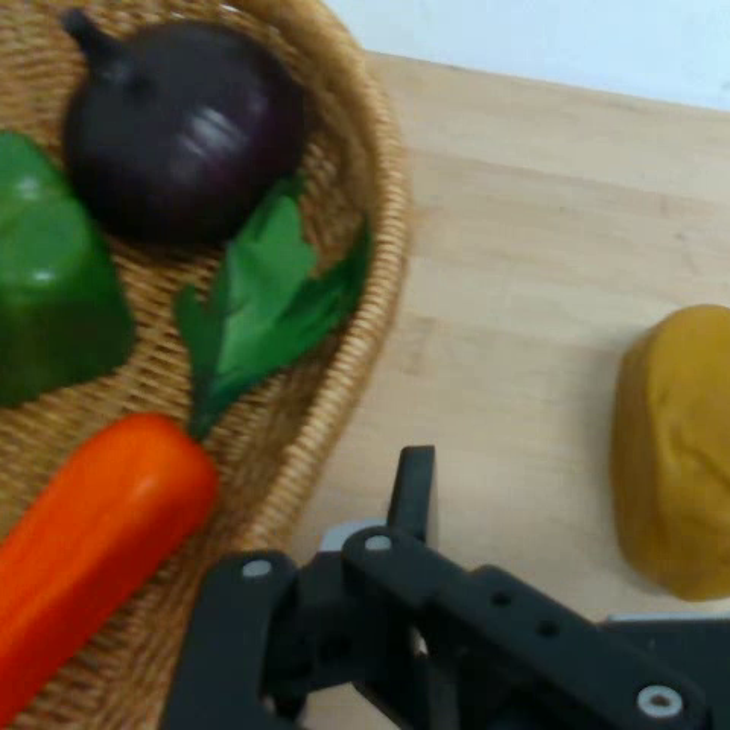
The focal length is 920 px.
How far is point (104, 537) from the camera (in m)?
0.269
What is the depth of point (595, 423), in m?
0.334
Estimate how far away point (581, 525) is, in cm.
31.6
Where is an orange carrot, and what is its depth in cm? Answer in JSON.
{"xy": [96, 534], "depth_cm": 26.8}
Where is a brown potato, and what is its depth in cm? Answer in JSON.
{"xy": [706, 450], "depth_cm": 27.6}
